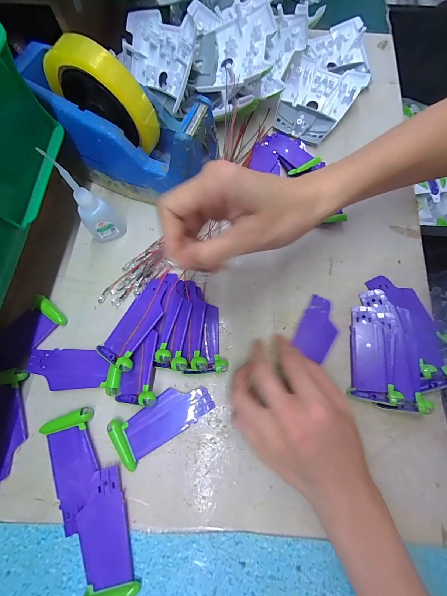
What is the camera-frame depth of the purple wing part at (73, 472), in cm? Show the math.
Edge pixels: (50, 421), (77, 532)
Physical size across the line of sight ≈ 9.8 cm
Size in pixels = √((77 - 50)² + (532 - 421)²) = 114 px
Focal length ≈ 250 px
Distance from the camera = focal length × physical size / size in pixels = 250 × 9.8 / 114 = 21.5 cm
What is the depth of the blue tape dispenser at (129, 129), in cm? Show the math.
Edge pixels: (16, 58), (215, 158)
Physical size across the line of sight ≈ 22.6 cm
Size in pixels = √((215 - 16)² + (158 - 58)²) = 223 px
Distance from the camera = focal length × physical size / size in pixels = 250 × 22.6 / 223 = 25.3 cm
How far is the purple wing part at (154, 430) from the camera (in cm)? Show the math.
Edge pixels: (119, 457), (206, 389)
Physical size across the line of sight ≈ 10.1 cm
Size in pixels = √((206 - 119)² + (457 - 389)²) = 110 px
Distance from the camera = focal length × physical size / size in pixels = 250 × 10.1 / 110 = 23.0 cm
